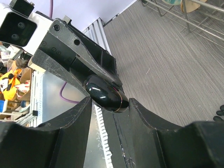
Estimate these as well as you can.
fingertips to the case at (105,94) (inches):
0.6
